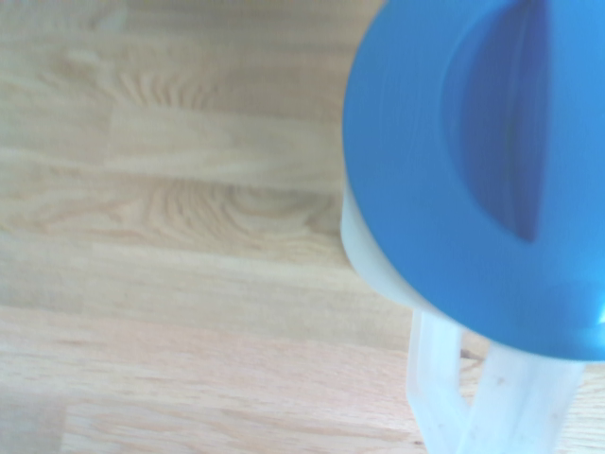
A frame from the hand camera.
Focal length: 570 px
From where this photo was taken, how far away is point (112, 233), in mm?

397 mm

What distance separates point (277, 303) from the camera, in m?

0.388 m

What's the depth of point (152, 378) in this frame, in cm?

38.4 cm

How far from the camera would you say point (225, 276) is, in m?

0.391 m

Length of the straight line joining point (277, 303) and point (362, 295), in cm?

5.8 cm

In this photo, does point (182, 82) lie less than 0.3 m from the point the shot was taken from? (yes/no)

No

